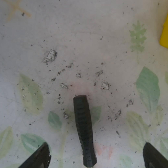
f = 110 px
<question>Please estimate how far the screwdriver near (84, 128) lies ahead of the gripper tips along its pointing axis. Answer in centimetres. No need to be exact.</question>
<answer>Something like 2 centimetres.</answer>
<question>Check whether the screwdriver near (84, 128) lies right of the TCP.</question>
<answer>No.</answer>
